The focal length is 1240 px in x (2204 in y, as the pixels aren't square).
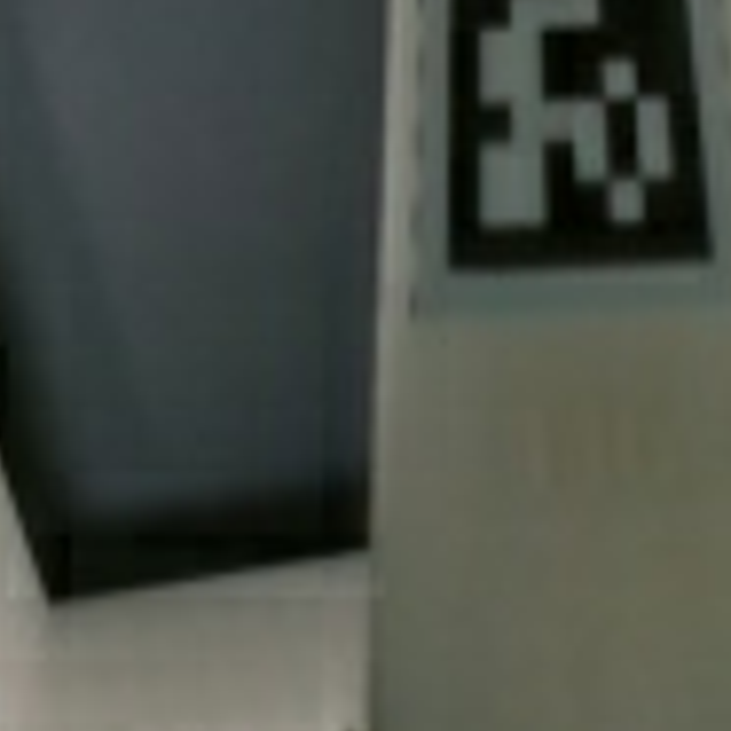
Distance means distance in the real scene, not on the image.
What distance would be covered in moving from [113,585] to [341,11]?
0.10 m

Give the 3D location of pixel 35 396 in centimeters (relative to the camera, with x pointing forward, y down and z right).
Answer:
(26.4, 0.3, -6.6)

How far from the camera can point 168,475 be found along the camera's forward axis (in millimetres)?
269

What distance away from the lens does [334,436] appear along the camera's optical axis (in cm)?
25.9

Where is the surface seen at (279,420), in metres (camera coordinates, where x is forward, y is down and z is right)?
(0.259, 0.006, -0.017)

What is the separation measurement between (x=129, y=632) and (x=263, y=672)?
0.108 feet

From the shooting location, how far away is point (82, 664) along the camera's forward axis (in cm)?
28.0

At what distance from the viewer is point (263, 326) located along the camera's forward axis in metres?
0.25

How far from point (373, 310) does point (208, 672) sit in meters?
0.06

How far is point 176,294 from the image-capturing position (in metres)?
0.25

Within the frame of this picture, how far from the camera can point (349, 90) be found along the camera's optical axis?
8.84 inches

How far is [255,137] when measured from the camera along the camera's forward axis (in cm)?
23.1

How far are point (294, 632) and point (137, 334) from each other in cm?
4.8

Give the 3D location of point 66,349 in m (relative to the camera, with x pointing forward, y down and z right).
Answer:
(0.258, -0.002, -0.059)

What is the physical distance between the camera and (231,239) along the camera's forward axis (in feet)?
0.79

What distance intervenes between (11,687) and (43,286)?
0.171 feet

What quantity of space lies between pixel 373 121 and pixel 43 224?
6.6 centimetres

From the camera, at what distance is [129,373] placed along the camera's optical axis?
0.849 feet
